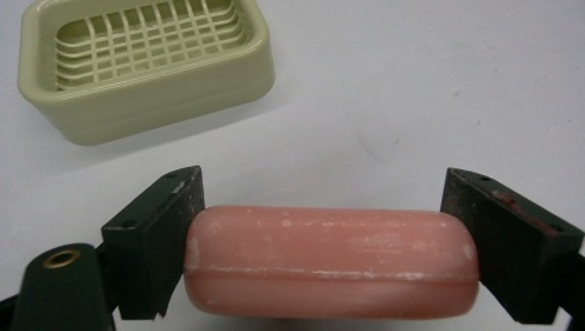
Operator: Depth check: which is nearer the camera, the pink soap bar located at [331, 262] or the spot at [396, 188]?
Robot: the pink soap bar located at [331, 262]
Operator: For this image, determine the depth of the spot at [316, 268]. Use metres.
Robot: 0.073 m
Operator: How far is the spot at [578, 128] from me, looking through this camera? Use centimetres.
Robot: 17.0 cm
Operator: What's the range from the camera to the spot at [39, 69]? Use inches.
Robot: 5.6 in
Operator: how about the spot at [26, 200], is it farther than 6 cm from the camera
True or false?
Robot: true
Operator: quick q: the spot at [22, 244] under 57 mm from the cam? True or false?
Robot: false
